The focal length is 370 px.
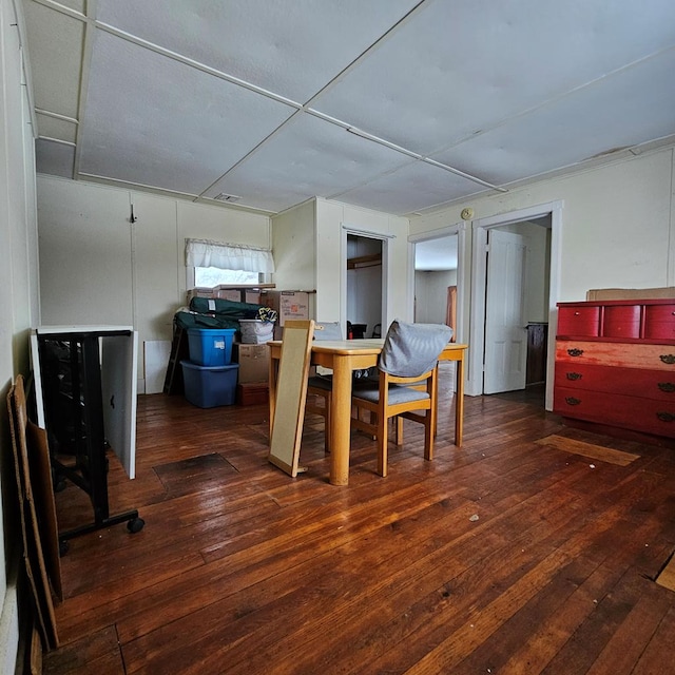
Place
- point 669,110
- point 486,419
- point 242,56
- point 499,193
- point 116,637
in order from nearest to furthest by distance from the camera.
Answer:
point 116,637, point 242,56, point 669,110, point 486,419, point 499,193

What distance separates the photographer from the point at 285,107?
2.52 meters

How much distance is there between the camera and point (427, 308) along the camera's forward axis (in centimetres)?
1105

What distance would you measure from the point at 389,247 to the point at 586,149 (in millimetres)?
2528

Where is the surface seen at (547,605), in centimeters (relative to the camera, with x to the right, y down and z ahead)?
(69, 88, 120)

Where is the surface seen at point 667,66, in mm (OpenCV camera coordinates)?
(1846, -1515, 2045)

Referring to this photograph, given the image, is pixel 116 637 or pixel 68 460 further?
pixel 68 460

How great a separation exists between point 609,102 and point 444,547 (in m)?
2.90

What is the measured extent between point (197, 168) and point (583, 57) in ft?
10.1

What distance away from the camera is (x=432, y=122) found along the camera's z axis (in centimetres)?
270

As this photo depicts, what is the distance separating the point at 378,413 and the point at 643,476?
1643mm

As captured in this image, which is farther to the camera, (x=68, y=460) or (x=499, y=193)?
(x=499, y=193)

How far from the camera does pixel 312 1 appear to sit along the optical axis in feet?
5.46

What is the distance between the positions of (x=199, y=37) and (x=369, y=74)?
0.94 m

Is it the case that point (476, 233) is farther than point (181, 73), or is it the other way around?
point (476, 233)

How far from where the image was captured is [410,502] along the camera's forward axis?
1.86 meters

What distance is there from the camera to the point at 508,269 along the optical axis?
15.4ft

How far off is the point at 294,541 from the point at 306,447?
1118 millimetres

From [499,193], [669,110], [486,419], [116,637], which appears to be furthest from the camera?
[499,193]

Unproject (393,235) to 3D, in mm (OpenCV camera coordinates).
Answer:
(800, -1444, 5180)

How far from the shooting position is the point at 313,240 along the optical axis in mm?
4492

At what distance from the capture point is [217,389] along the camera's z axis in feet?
12.3

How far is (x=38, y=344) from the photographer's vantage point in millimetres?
1421
